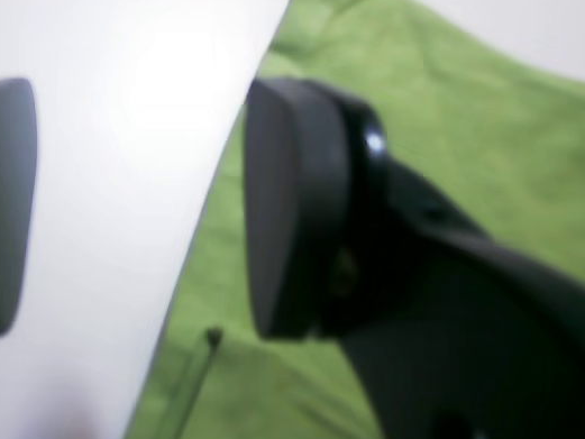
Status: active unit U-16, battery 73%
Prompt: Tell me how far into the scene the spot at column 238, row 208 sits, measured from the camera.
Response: 235 millimetres, roughly.

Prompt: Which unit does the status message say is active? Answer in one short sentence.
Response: The active unit is U-16.

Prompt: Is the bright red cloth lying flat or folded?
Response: The cloth isn't red; it's green.

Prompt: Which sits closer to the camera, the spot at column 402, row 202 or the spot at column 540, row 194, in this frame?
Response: The spot at column 402, row 202 is the nearer one.

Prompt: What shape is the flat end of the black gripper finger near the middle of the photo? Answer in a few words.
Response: A rounded, elongated rectangle

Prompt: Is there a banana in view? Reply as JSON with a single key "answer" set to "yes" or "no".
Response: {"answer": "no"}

